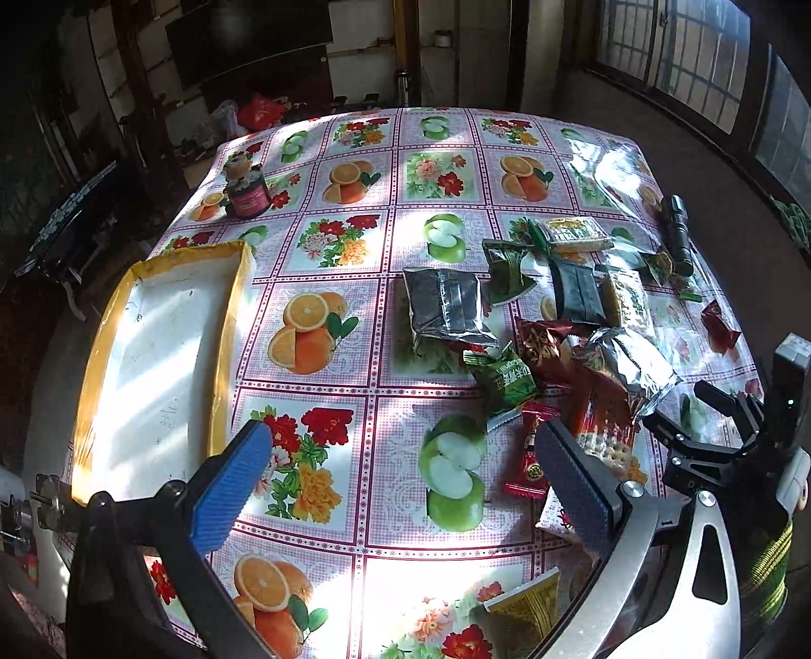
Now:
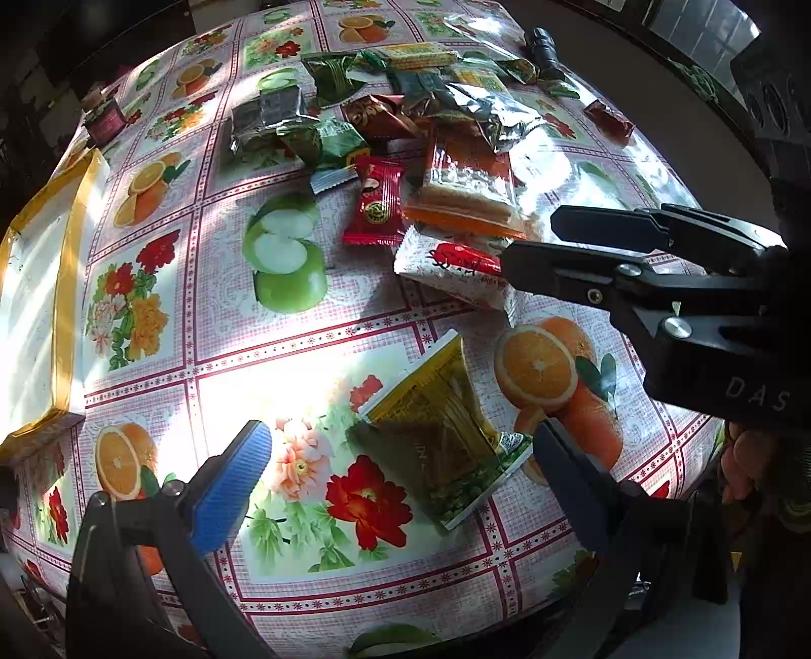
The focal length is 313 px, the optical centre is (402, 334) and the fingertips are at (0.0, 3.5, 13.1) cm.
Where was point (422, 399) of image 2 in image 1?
[526, 607]
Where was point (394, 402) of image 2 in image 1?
[508, 604]
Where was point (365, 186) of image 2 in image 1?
[529, 443]
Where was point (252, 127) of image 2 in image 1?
[434, 324]
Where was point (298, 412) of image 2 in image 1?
[440, 595]
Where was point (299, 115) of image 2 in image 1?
[481, 332]
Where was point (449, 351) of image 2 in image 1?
[550, 581]
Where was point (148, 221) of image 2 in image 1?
[313, 378]
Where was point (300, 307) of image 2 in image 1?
[460, 528]
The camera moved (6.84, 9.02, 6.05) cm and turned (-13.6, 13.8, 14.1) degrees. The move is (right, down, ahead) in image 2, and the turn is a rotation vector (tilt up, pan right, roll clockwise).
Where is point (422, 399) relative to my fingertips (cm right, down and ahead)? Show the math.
Match in image 1: (526, 607)
Lens distortion: too large to triangulate
Estimated depth ≈ 12.4 cm
Right of the camera = (x − centre x) × depth / focal length = (422 − 402) × 12.4 / 313 = 0.8 cm
Down from the camera = (y − centre y) × depth / focal length = (399 − 334) × 12.4 / 313 = 2.6 cm
From the fingertips = (right, down, depth) − fingertips = (0.8, 2.6, 12.4) − (0.0, 3.5, 13.1) = (0.8, -0.9, -0.7) cm
If I closed now, would that point be between the fingertips? yes
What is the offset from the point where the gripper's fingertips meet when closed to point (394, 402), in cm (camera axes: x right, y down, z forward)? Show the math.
Match in image 1: (508, 604)
Lens distortion: too large to triangulate
Estimated depth ≈ 12.5 cm
Right of the camera = (x − centre x) × depth / focal length = (394 − 402) × 12.5 / 313 = -0.3 cm
Down from the camera = (y − centre y) × depth / focal length = (402 − 334) × 12.5 / 313 = 2.7 cm
From the fingertips = (right, down, depth) − fingertips = (-0.3, 2.7, 12.5) − (0.0, 3.5, 13.1) = (-0.3, -0.8, -0.6) cm
If I closed now, would that point be between the fingertips? yes
